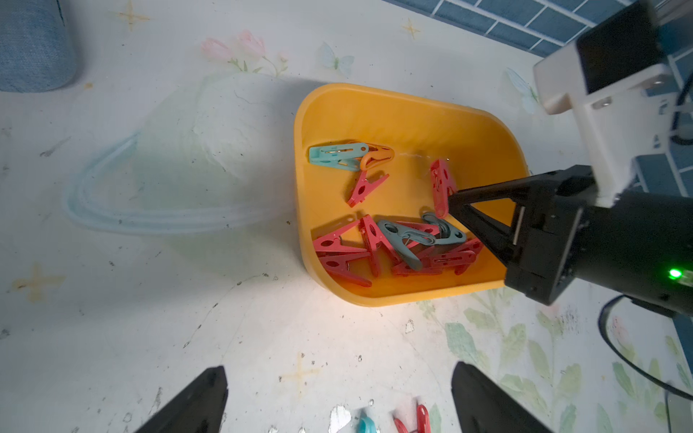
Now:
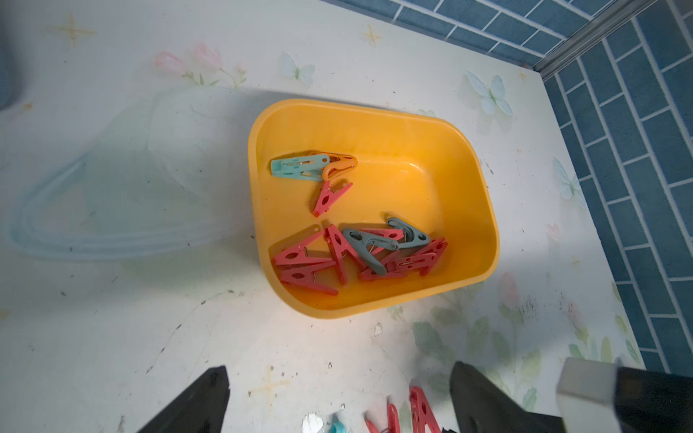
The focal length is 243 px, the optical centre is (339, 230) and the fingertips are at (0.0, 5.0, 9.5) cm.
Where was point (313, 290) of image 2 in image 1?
[346, 279]
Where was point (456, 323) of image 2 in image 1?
[491, 328]
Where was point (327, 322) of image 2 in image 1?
[359, 313]
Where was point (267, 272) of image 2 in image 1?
[308, 254]
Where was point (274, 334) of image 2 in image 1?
[305, 321]
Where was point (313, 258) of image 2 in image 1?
[348, 247]
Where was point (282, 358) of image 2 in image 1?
[313, 346]
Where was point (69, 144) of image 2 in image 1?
[124, 123]
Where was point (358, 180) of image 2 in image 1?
[395, 172]
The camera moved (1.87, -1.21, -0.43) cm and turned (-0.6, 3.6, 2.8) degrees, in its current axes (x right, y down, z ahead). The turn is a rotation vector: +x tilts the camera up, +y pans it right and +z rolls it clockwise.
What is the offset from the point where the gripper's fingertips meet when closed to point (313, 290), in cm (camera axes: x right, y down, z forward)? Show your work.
Match in image 1: (346, 279)
Lens distortion: small
Without the rotation = (346, 279) rotated by (0.6, -3.6, -2.8) degrees = (333, 276)
Disparity in x = 333 - 313 = 20 px
Pixels from centre = 333 - 339 = -6 px
Depth = (focal length * move right - pixels from centre * move ahead) / disparity = (243 * 1.87 - (-6) * (-0.43)) / 20 = (454.41 - 2.58) / 20 = 451.83 / 20 = 22.6 cm
Right of the camera ~ -2.4 cm
Down from the camera ~ 5.2 cm
Offset = (right, down, depth) - fingertips = (-2.4, 5.2, 22.6) - (0.0, 5.0, 9.5) = (-2.4, 0.2, 13.1) cm
Between the fingers? no
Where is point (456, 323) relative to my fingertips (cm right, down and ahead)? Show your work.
Match in image 1: (491, 328)
Lens distortion: small
Without the rotation = (491, 328) rotated by (0.6, -3.6, -2.8) degrees = (474, 315)
Disparity in x = 474 - 456 = 18 px
Pixels from centre = 474 - 339 = 135 px
Depth = (focal length * move right - pixels from centre * move ahead) / disparity = (243 * 1.87 - 135 * (-0.43)) / 18 = (454.41 - (-58.05)) / 18 = 512.46 / 18 = 28.5 cm
Right of the camera ~ 13.8 cm
Down from the camera ~ 10.2 cm
Offset = (right, down, depth) - fingertips = (13.8, 10.2, 28.5) - (0.0, 5.0, 9.5) = (13.8, 5.2, 19.0) cm
Between the fingers? no
